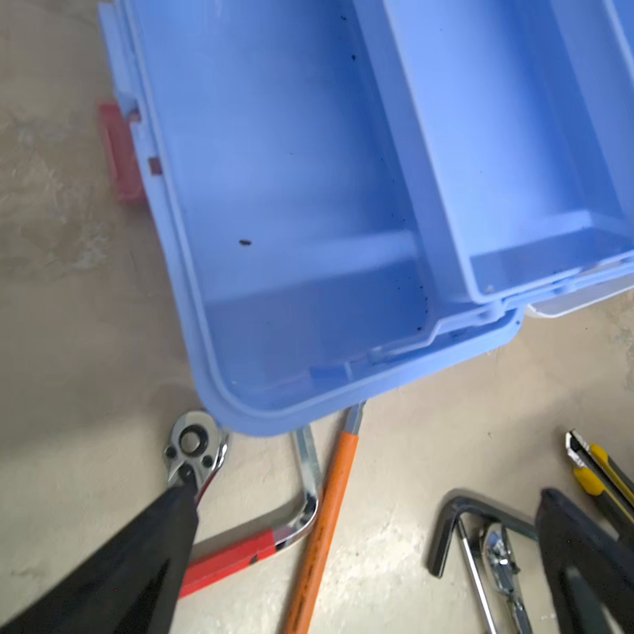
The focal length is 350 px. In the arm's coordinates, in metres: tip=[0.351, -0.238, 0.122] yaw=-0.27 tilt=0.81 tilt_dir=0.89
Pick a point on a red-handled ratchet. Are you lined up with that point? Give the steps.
Red-handled ratchet: at (192, 449)
Spot straight below the gripper: (282, 459)
Error right in the image ≈ -0.044 m
Error up in the image ≈ 0.009 m
Image right, in the arm's axes = (cos(yaw), sin(yaw)) = (cos(-0.27), sin(-0.27)) = (0.964, -0.267)
Image up, in the arm's axes = (-sin(yaw), cos(yaw)) = (0.267, 0.964)
Move = error right · image right + error up · image up = -0.044 · (0.964, -0.267) + 0.009 · (0.267, 0.964) = (-0.040, 0.020) m
New position = tip + move = (0.351, -0.238) + (-0.040, 0.020) = (0.311, -0.218) m
Length of the move = √((-0.040)² + 0.020²) = 0.045 m
Lined up (within 0.02 m)? 0.045 ≥ 0.02, so no
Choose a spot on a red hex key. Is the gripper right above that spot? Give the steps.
Red hex key: at (227, 560)
Spot straight below the gripper: (282, 459)
Error right in the image ≈ -0.024 m
Error up in the image ≈ -0.039 m
Image right, in the arm's axes = (cos(yaw), sin(yaw)) = (cos(-0.27), sin(-0.27)) = (0.964, -0.267)
Image up, in the arm's axes = (-sin(yaw), cos(yaw)) = (0.267, 0.964)
Move = error right · image right + error up · image up = -0.024 · (0.964, -0.267) + (-0.039) · (0.267, 0.964) = (-0.034, -0.031) m
New position = tip + move = (0.351, -0.238) + (-0.034, -0.031) = (0.317, -0.269) m
Length of the move = √((-0.034)² + (-0.031)²) = 0.046 m
Lined up (within 0.02 m)? 0.046 ≥ 0.02, so no
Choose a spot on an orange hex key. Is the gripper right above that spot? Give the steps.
Orange hex key: at (332, 522)
Spot straight below the gripper: (282, 459)
Error right in the image ≈ 0.025 m
Error up in the image ≈ -0.028 m
Image right, in the arm's axes = (cos(yaw), sin(yaw)) = (cos(-0.27), sin(-0.27)) = (0.964, -0.267)
Image up, in the arm's axes = (-sin(yaw), cos(yaw)) = (0.267, 0.964)
Move = error right · image right + error up · image up = 0.025 · (0.964, -0.267) + (-0.028) · (0.267, 0.964) = (0.017, -0.034) m
New position = tip + move = (0.351, -0.238) + (0.017, -0.034) = (0.368, -0.272) m
Length of the move = √(0.017² + (-0.034)²) = 0.038 m
Lined up (within 0.02 m)? 0.038 ≥ 0.02, so no
